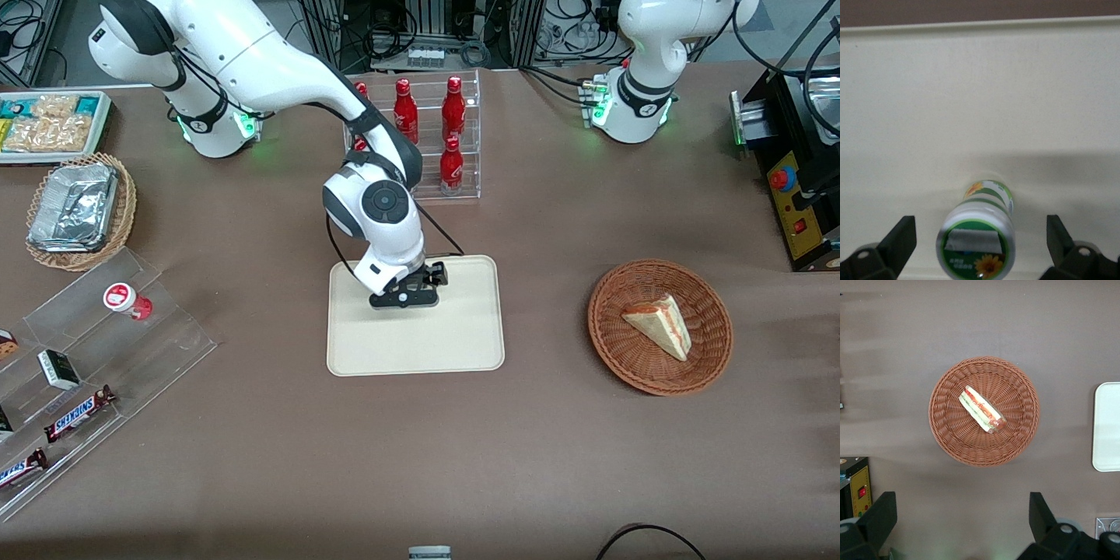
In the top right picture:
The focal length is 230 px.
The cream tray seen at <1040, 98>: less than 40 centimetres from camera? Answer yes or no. yes
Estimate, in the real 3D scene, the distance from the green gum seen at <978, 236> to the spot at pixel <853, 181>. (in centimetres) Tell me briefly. 17.1 centimetres or so.
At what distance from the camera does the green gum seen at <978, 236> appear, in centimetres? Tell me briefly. Estimated at 14.5 centimetres.
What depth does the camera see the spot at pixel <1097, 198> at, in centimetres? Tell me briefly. I'd say 21.7 centimetres.
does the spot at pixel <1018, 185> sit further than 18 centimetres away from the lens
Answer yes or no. yes
